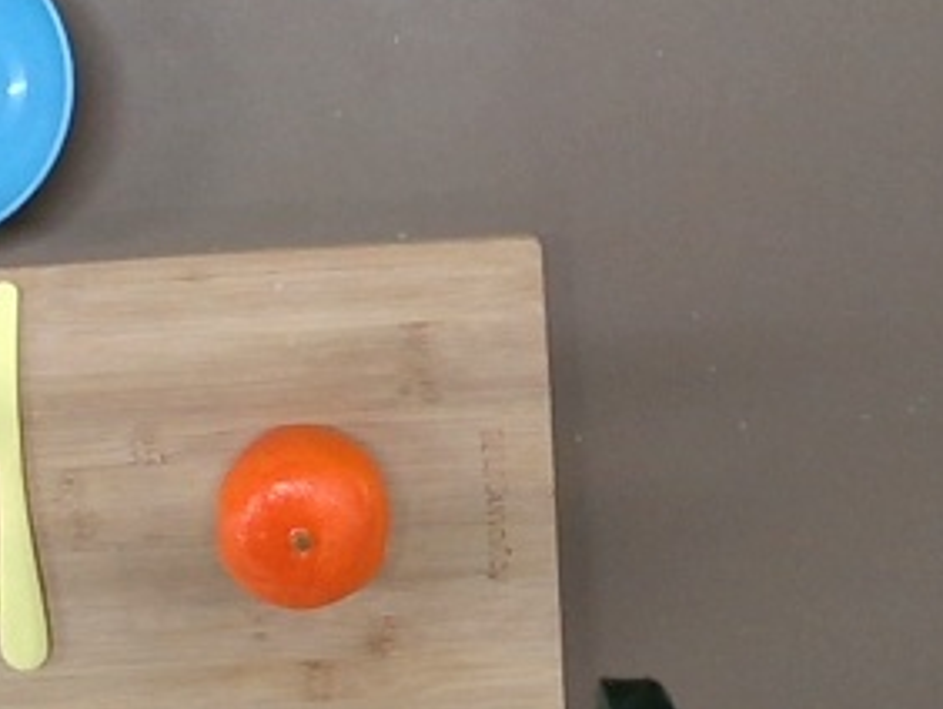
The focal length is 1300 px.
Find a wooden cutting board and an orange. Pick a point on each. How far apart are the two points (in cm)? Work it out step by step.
Wooden cutting board: at (158, 362), depth ~ 57.1 cm
Orange: at (305, 506), depth ~ 51.7 cm
Difference across the image ~ 8.2 cm
Depth difference = 57.1 - 51.7 = 5.4 cm
Distance = sqrt(difference across the image**2 + depth difference**2) = sqrt(8.2**2 + 5.4**2) = 9.8 cm
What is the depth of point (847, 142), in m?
0.574
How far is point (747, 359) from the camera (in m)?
0.581
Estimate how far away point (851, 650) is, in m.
0.587
